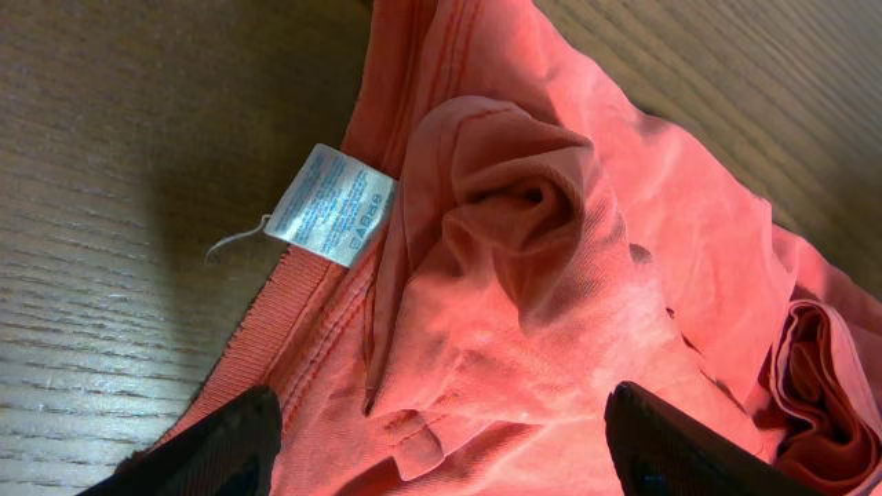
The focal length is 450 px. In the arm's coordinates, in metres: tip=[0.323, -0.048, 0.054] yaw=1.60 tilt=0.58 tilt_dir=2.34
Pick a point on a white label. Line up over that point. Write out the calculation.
White label: pixel (335, 205)
Where the gripper would land: (367, 342)
Error right in the picture: about -0.010 m
Error up in the picture: about 0.043 m
Picture right, in the arm's axes = (cos(yaw), sin(yaw)) = (cos(1.60), sin(1.60)) = (-0.029, 1.000)
Picture up, in the arm's axes = (-sin(yaw), cos(yaw)) = (-1.000, -0.029)
Move = error right * picture right + error up * picture up = -0.010 * (-0.029, 1.000) + 0.043 * (-1.000, -0.029) = (-0.043, -0.011) m
New position = tip + move = (0.323, -0.048) + (-0.043, -0.011) = (0.280, -0.059) m
Distance to move = sqrt((-0.043)^2 + (-0.011)^2) = 0.044 m
Lined up to begin with (within 0.02 m)? 0.044 >= 0.02, so no
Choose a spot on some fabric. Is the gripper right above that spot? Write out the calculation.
Fabric: pixel (580, 266)
Where the gripper would land: (367, 342)
Error right in the picture: about 0.053 m
Error up in the picture: about 0.026 m
Picture right, in the arm's axes = (cos(yaw), sin(yaw)) = (cos(1.60), sin(1.60)) = (-0.029, 1.000)
Picture up, in the arm's axes = (-sin(yaw), cos(yaw)) = (-1.000, -0.029)
Move = error right * picture right + error up * picture up = 0.053 * (-0.029, 1.000) + 0.026 * (-1.000, -0.029) = (-0.028, 0.052) m
New position = tip + move = (0.323, -0.048) + (-0.028, 0.052) = (0.295, 0.004) m
Distance to move = sqrt((-0.028)^2 + 0.052^2) = 0.059 m
Lined up (within 0.02 m)? 0.059 >= 0.02, so no
